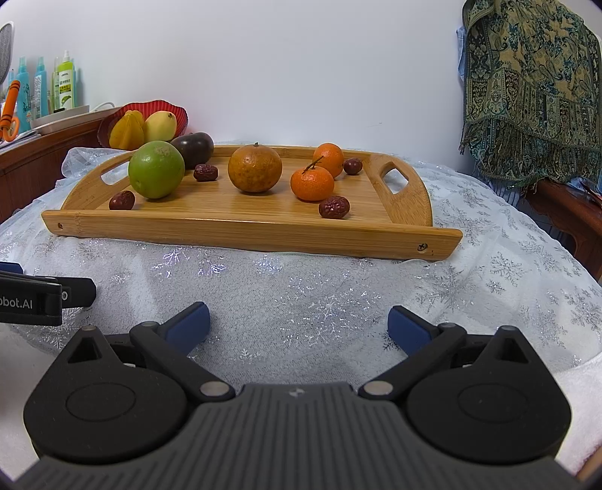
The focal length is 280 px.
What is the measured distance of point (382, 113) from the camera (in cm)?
64.2

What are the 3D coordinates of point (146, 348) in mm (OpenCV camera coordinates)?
(-45, 32, 71)

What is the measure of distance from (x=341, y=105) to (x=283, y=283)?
1.978ft

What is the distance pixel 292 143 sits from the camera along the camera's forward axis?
0.693 metres

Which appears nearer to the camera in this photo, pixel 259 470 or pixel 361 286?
pixel 259 470

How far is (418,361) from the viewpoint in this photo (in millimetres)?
67

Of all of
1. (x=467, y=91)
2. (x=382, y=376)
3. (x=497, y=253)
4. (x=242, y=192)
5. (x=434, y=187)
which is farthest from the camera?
(x=467, y=91)

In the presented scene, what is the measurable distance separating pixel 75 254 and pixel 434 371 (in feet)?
0.859

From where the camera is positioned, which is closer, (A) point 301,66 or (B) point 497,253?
(B) point 497,253

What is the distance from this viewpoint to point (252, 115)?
0.660 m

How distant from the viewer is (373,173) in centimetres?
33.9

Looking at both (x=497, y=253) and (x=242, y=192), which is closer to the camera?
(x=497, y=253)

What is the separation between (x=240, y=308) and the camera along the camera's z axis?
0.516 ft

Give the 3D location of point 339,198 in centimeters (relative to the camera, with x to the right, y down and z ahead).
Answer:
(3.3, -3.5, 22.8)

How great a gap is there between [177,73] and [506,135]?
84.0cm

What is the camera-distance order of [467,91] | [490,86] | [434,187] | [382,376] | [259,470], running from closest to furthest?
[259,470] < [382,376] < [434,187] < [490,86] < [467,91]

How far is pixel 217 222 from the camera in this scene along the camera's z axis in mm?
188

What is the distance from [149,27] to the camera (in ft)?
1.706

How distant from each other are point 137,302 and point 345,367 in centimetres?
13.2

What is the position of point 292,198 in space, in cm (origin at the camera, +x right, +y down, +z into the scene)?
(-0.6, -4.1, 26.8)

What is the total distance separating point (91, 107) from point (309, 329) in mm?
937

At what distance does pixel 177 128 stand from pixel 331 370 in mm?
597

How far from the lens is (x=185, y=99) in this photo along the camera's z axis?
0.637m
